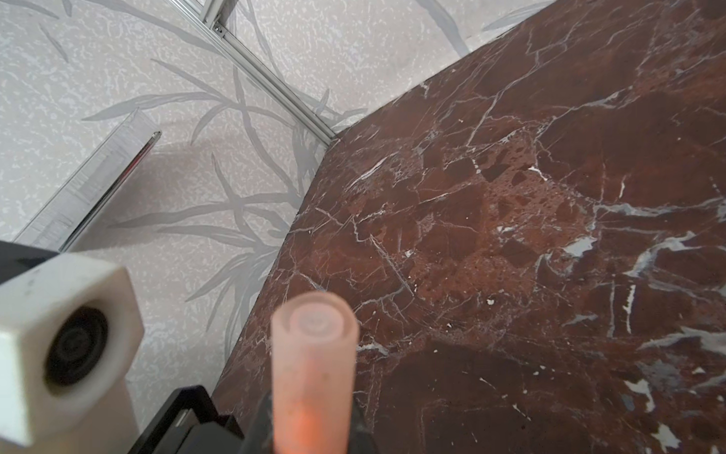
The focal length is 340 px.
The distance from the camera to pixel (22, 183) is 47.7 centimetres.
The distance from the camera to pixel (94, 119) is 55.6 centimetres.
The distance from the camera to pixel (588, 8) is 44.7 centimetres.
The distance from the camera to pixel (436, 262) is 39.3 centimetres.
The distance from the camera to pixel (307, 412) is 6.4 centimetres.
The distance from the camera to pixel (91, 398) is 7.6 centimetres.
